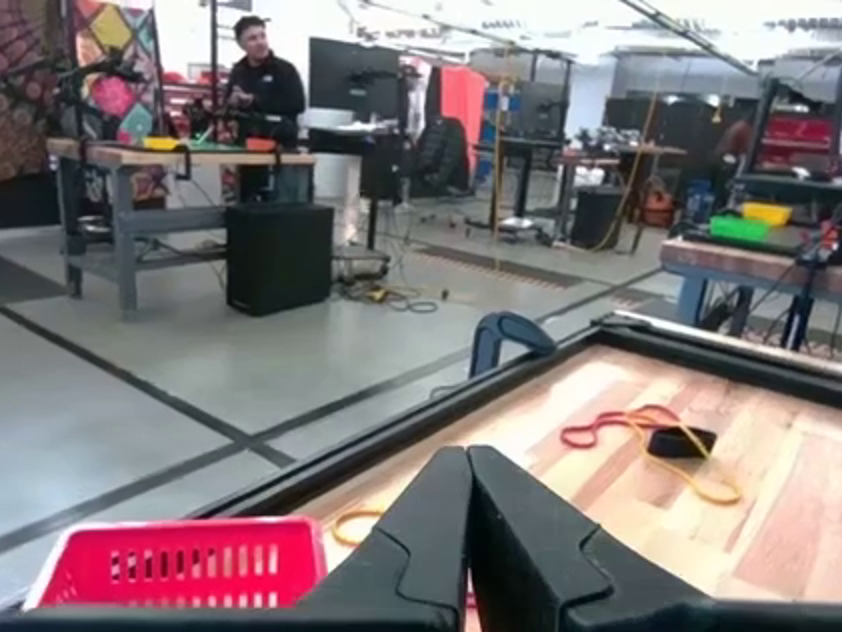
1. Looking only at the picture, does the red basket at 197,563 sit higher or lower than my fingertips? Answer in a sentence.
In the picture, the red basket at 197,563 appears lower than the fingertips.
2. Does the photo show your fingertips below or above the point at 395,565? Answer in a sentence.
The fingertips appear above the point at 395,565 in the photo.
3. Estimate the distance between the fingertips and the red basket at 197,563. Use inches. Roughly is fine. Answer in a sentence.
The distance from the fingertips to the red basket at 197,563 is 9 in.
